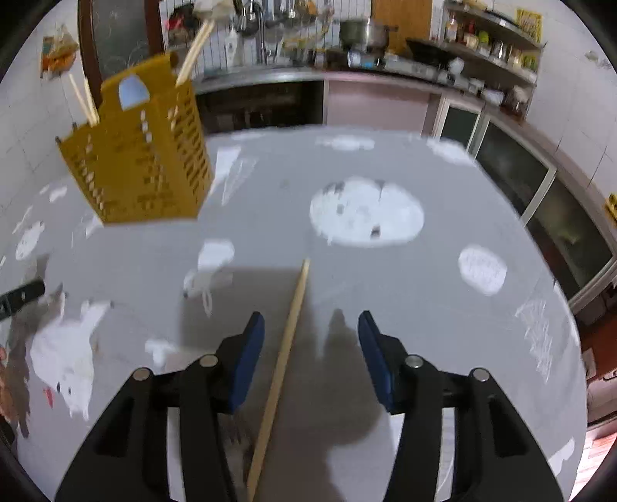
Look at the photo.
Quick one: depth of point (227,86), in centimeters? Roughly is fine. 68
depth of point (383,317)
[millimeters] 158
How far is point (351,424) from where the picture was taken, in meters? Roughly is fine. 0.11
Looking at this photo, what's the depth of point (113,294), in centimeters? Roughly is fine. 16
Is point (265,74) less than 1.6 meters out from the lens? yep
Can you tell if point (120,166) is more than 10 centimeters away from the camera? yep
